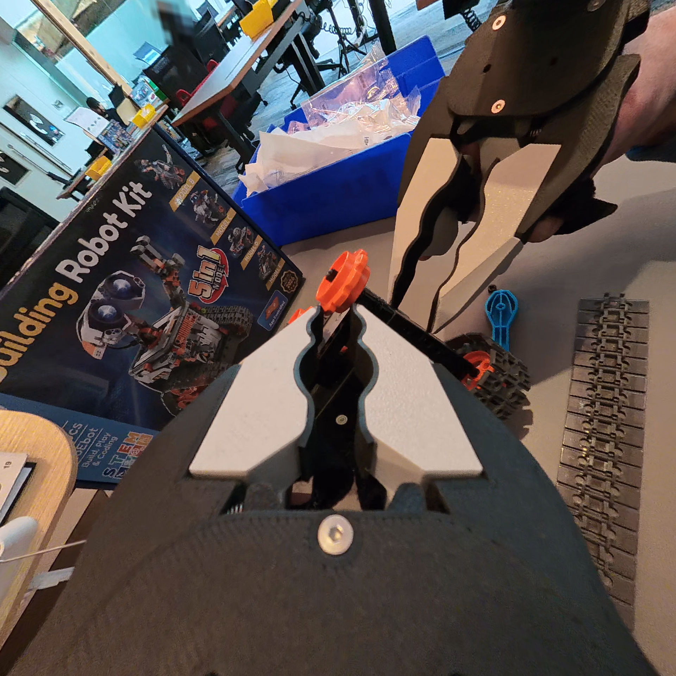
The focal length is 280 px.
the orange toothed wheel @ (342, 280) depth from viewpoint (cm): 14.1
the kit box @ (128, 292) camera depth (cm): 26.5
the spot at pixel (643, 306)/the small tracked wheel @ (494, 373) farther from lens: spot at pixel (643, 306)
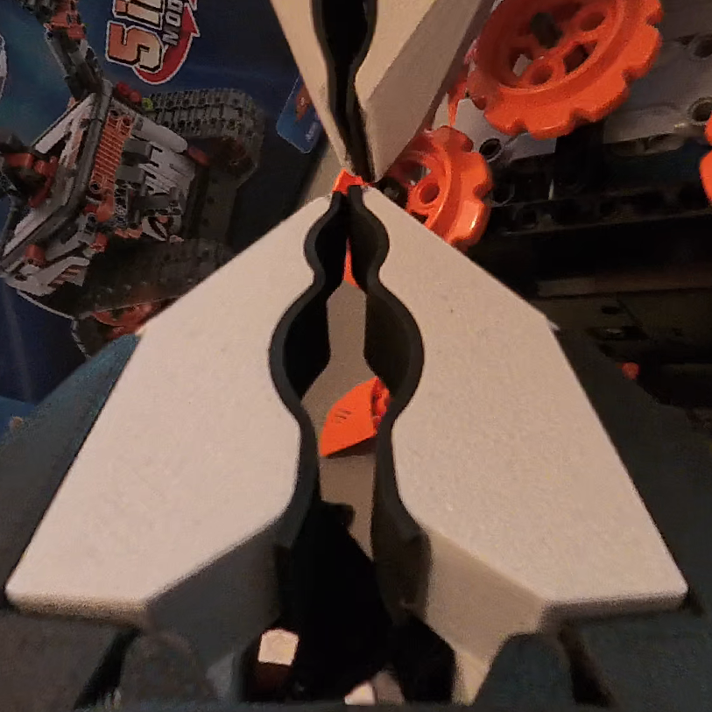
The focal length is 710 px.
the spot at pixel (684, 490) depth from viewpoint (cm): 7.6
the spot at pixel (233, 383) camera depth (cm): 8.8
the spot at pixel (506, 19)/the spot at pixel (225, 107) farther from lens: spot at pixel (225, 107)
